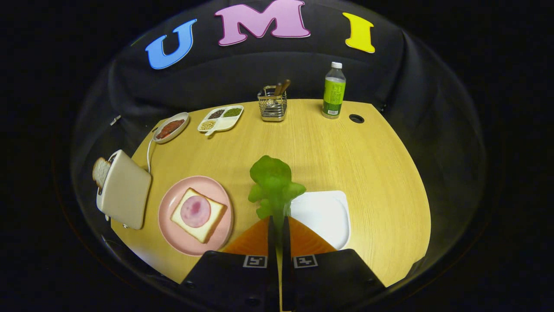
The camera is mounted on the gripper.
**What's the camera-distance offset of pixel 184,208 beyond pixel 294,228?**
Roughly 113 mm

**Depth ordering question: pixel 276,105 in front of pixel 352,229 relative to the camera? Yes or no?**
No

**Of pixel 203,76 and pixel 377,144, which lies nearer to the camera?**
Pixel 377,144

